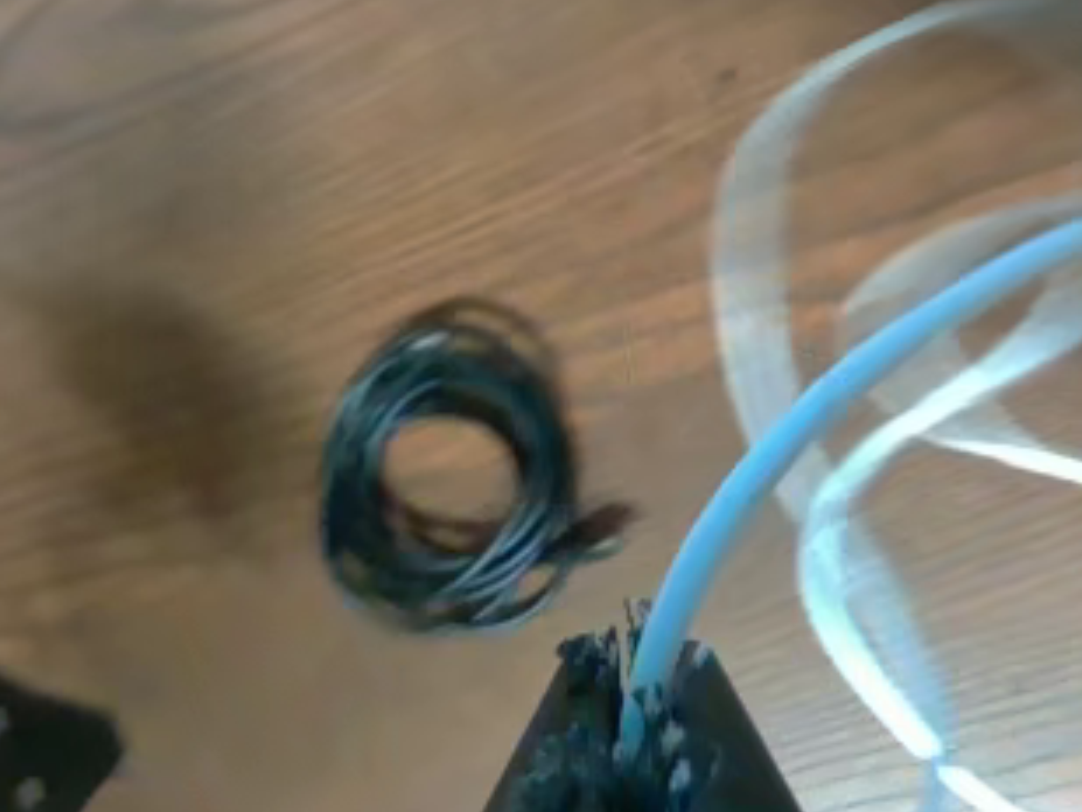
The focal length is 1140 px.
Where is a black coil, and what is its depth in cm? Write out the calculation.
Position in the image: (449, 572)
Edges: (382, 343), (515, 621)
Span in the image = √((515 − 382)² + (621 − 343)²) = 308 px
True span ≈ 11.7 cm
Distance = focal length × true span ÷ span in the image = 1140 × 11.7 ÷ 308 = 43.3 cm
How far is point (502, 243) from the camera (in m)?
0.429
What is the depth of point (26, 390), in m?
0.497
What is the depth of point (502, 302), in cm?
42.5
